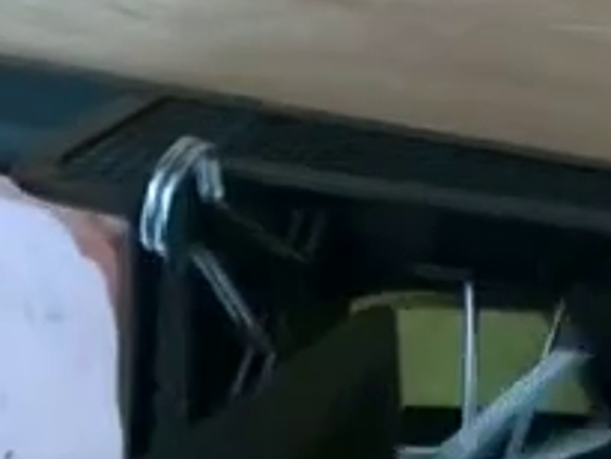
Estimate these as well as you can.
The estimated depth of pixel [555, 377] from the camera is 14.7 cm.
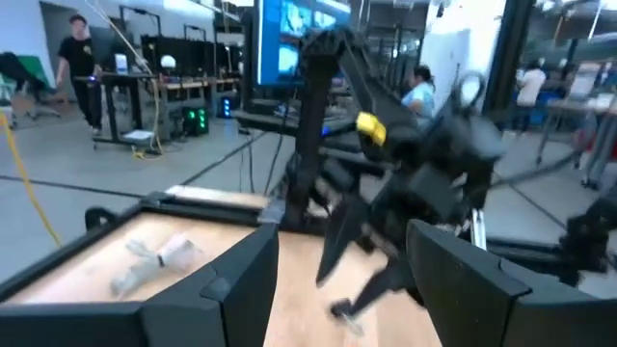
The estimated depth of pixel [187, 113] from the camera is 494.8 cm.
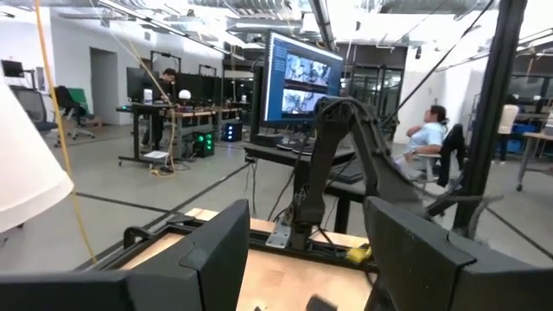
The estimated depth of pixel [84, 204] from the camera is 291.2 cm.
